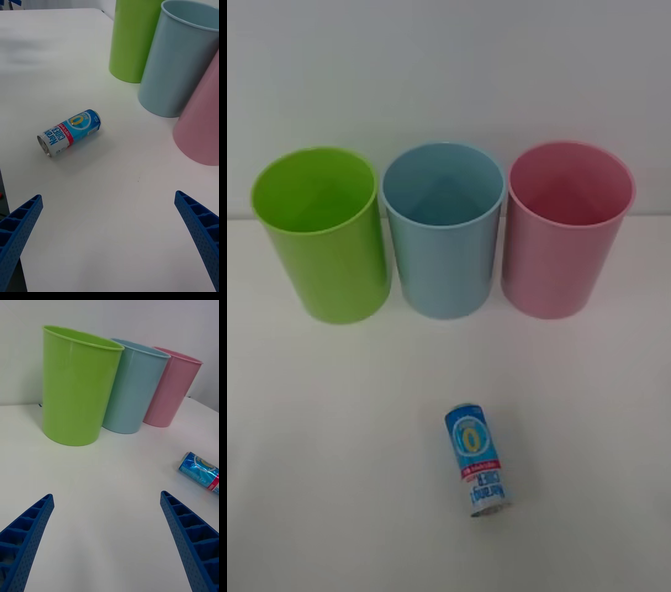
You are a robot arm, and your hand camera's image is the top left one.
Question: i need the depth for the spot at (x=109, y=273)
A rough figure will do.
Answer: The spot at (x=109, y=273) sits about 27 centimetres away.

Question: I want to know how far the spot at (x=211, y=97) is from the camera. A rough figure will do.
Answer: Roughly 32 centimetres.

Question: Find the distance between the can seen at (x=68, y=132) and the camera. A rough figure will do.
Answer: About 36 centimetres.

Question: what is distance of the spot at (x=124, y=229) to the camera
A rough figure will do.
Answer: Around 31 centimetres.

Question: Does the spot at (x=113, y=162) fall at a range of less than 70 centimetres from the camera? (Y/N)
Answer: Y

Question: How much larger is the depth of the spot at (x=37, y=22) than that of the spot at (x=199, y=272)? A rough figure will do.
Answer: By about 46 centimetres.

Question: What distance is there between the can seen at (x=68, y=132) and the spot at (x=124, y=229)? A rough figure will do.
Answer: Approximately 21 centimetres.

